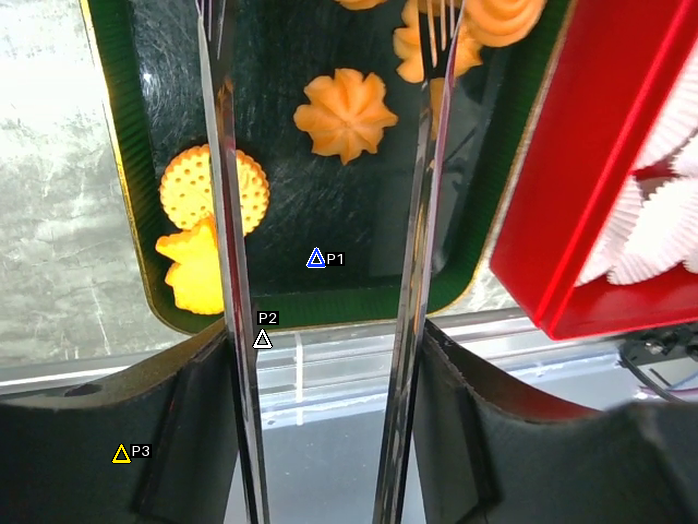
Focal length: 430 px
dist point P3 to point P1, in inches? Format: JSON {"value_in": 7}
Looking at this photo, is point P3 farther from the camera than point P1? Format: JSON {"value": false}
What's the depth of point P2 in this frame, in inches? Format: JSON {"value_in": 11}
